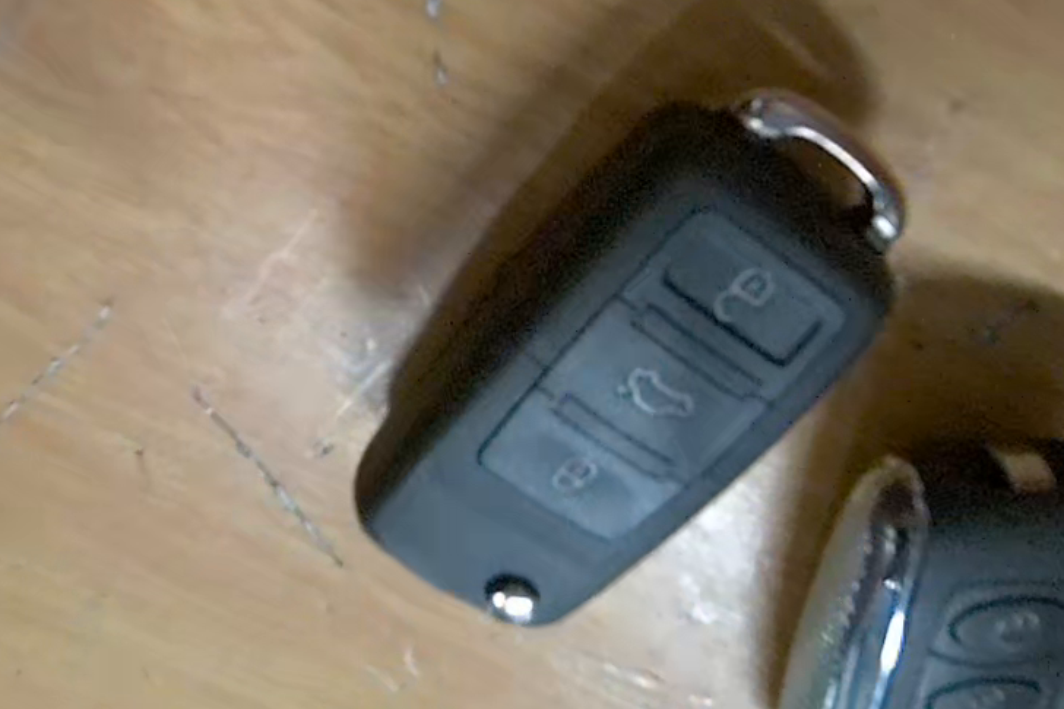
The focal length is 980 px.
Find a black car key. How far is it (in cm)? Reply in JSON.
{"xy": [687, 303], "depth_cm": 10.0}
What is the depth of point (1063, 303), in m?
0.113
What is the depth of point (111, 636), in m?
0.155
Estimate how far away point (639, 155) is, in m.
0.099
